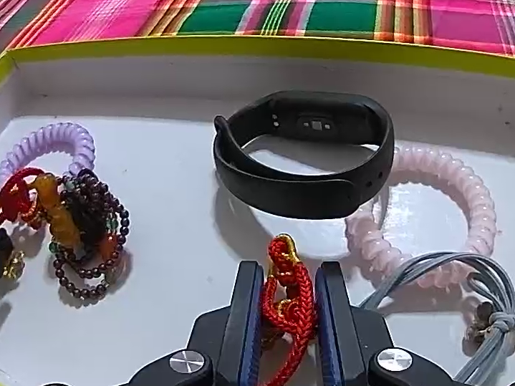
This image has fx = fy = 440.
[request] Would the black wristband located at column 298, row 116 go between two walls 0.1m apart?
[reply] Yes.
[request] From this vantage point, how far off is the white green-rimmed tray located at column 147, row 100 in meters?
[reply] Roughly 0.204m.
